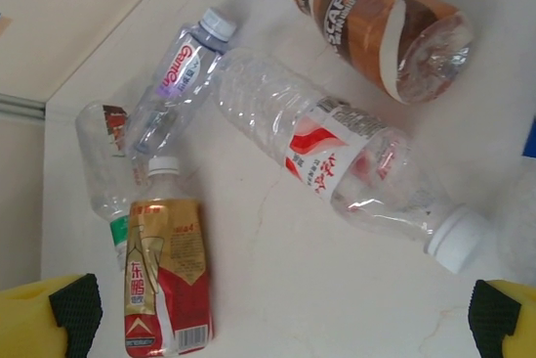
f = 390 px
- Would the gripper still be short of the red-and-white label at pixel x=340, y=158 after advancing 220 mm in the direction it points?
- No.
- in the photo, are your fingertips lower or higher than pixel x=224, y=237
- Lower.
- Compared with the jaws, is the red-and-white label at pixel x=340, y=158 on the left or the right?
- Right.
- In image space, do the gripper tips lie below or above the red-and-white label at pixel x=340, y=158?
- Below.
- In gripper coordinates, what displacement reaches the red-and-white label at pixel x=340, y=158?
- 31 mm right; 25 mm down; 125 mm forward.
